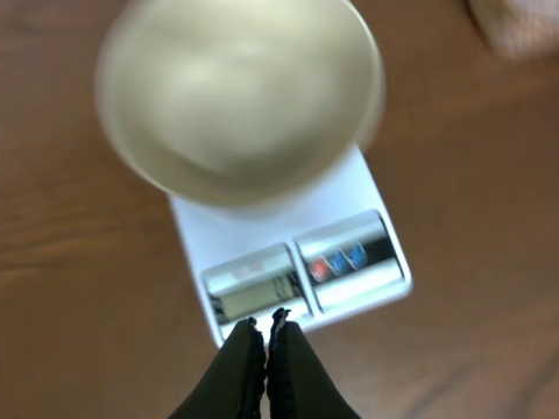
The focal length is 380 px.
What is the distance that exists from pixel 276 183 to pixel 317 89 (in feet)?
0.268

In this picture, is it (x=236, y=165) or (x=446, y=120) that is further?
(x=446, y=120)

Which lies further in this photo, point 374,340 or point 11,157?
point 11,157

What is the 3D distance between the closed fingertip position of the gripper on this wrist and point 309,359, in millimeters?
23

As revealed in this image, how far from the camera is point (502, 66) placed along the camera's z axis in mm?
338

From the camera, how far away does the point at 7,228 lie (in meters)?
0.309

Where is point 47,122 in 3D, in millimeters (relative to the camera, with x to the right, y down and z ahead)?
(-210, -78, 333)

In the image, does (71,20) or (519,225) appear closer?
(519,225)

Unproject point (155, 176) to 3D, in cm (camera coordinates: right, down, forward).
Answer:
(-7.1, -1.9, 21.5)

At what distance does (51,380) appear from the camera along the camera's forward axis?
0.920 ft

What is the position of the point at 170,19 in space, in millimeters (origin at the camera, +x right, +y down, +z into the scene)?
(-73, -128, 251)

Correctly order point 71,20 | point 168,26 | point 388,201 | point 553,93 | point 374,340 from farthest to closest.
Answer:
point 71,20
point 553,93
point 388,201
point 374,340
point 168,26

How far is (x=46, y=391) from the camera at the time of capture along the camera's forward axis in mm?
278

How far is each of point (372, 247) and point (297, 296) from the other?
6.6 cm

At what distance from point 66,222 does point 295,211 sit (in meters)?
0.191

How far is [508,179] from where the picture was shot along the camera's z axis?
31.3cm

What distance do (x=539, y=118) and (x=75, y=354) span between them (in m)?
0.425

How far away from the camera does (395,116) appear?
1.074 feet

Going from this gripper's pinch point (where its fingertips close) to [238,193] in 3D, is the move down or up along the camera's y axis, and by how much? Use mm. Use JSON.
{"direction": "up", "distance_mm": 43}

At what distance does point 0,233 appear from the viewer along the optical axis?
1.012ft

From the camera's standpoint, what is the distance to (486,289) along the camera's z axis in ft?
0.958

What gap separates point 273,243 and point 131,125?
0.417ft

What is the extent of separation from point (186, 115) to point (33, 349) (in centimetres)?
21.7

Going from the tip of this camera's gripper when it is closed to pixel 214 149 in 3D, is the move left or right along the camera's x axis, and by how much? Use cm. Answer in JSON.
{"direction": "left", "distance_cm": 4.5}

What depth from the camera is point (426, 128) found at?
1.064ft

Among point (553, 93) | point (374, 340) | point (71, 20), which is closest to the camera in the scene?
point (374, 340)

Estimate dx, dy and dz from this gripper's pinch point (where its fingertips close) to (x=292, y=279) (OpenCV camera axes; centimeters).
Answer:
(1.3, 1.8, 18.3)
